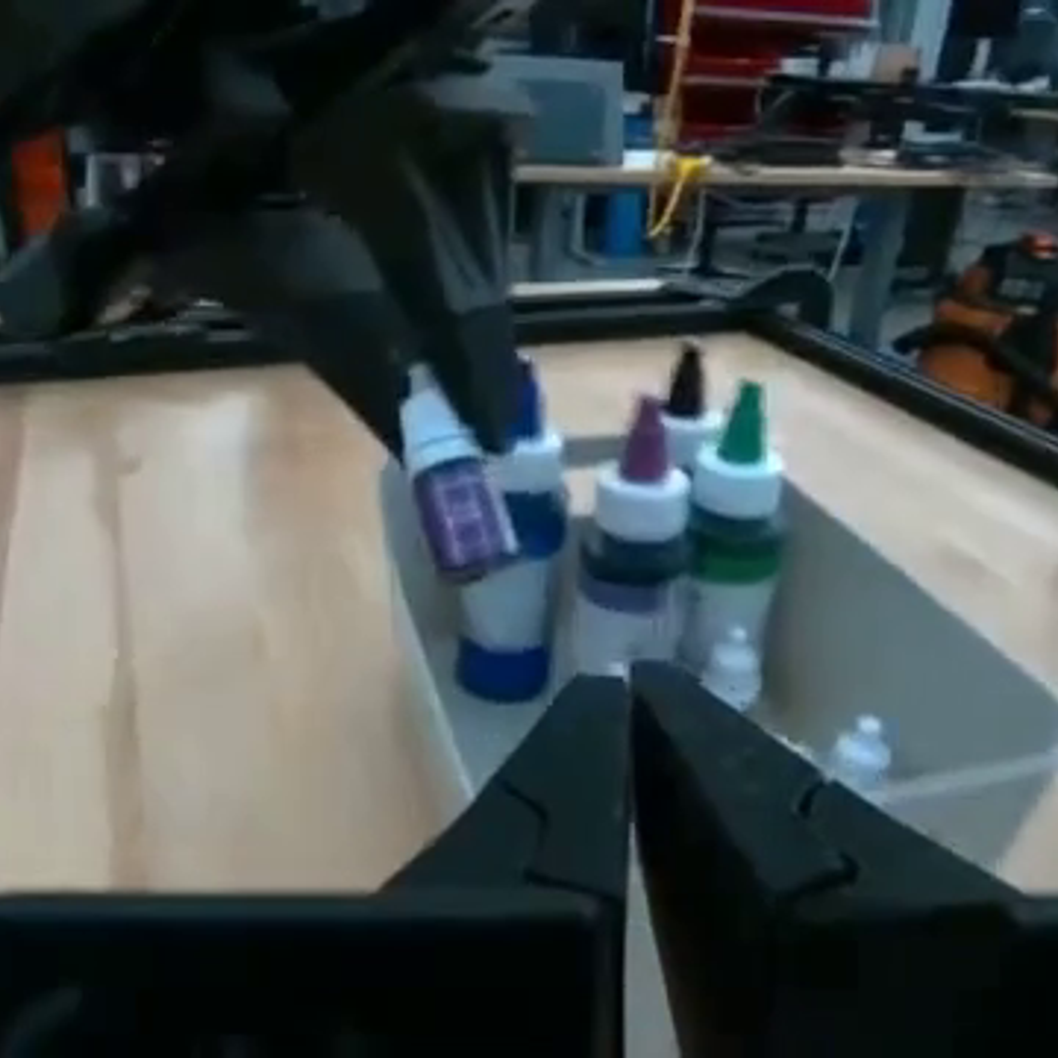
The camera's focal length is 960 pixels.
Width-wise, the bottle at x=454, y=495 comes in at 0.6 inches.
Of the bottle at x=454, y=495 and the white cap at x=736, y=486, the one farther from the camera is the white cap.
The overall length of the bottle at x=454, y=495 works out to 1.8 inches.
